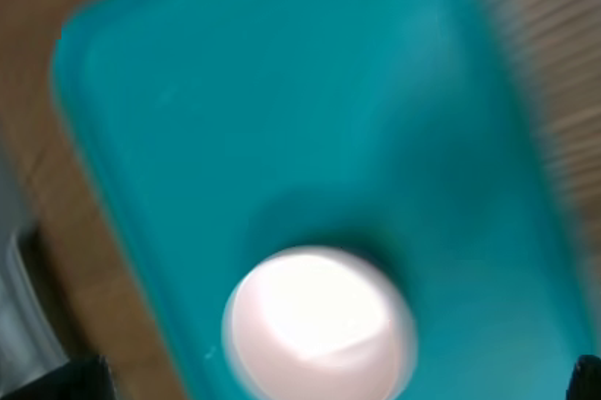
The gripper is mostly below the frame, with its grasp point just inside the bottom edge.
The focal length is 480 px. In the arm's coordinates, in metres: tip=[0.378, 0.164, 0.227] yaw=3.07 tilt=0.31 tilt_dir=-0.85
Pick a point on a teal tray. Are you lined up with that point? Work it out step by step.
Teal tray: at (288, 91)
Where the gripper would land: (416, 186)
Error right in the picture ≈ -0.090 m
Error up in the picture ≈ 0.062 m
Picture right, in the arm's axes = (cos(yaw), sin(yaw)) = (cos(3.07), sin(3.07)) = (-0.997, 0.072)
Picture up, in the arm's axes = (-sin(yaw), cos(yaw)) = (-0.072, -0.997)
Move = error right * picture right + error up * picture up = -0.090 * (-0.997, 0.072) + 0.062 * (-0.072, -0.997) = (0.085, -0.068) m
Target = tip + move = (0.378, 0.164) + (0.085, -0.068) = (0.463, 0.096) m
Distance to move = sqrt(0.085^2 + (-0.068)^2) = 0.109 m
Lined up (within 0.02 m)? 0.109 >= 0.02, so no
